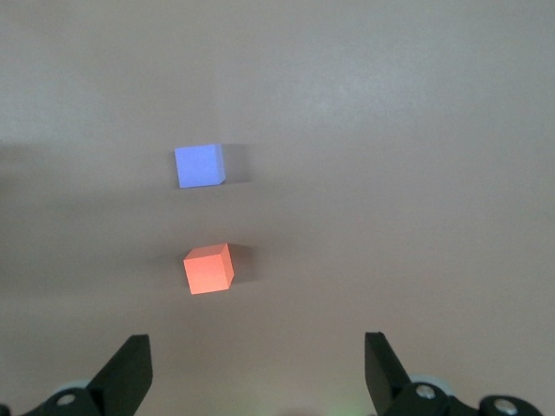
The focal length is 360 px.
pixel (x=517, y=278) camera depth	62.0 cm
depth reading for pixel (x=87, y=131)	59.9 cm
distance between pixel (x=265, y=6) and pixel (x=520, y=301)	65.4 cm
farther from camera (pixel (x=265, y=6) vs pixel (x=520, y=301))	pixel (x=520, y=301)
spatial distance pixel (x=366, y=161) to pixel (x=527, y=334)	43.3 cm
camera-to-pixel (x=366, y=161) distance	58.9 cm
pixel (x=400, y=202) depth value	60.1 cm
